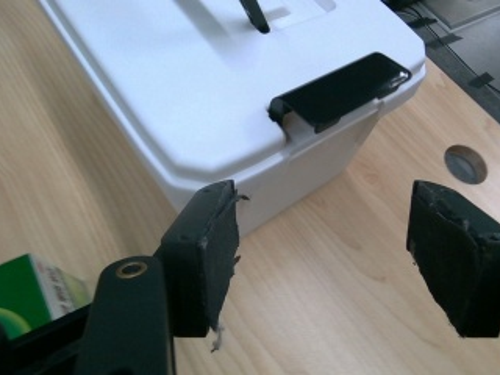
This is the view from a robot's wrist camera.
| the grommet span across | 4.8 cm. |
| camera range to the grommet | 36.1 cm. |
